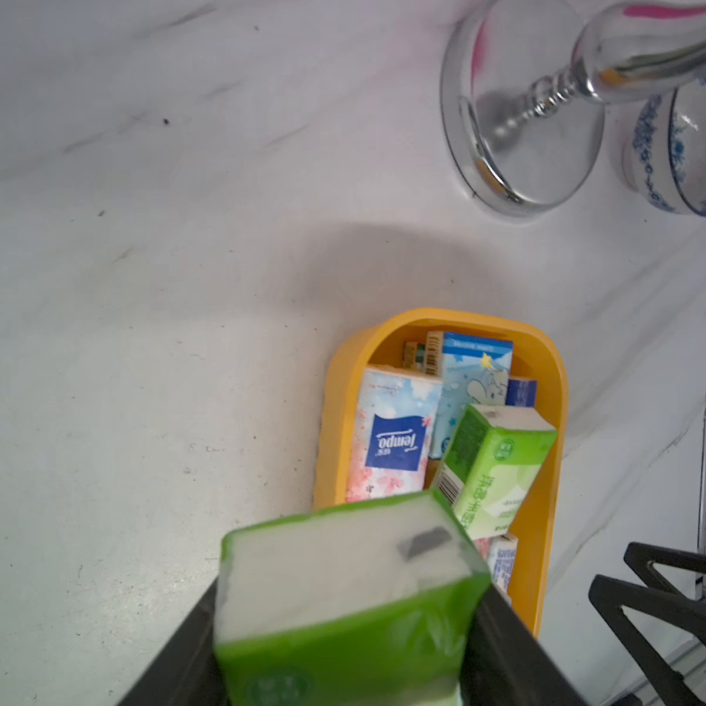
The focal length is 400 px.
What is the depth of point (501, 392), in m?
0.244
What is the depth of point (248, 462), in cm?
24.7
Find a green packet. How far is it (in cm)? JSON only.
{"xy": [502, 442], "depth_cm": 20.7}
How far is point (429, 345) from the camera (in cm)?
24.0
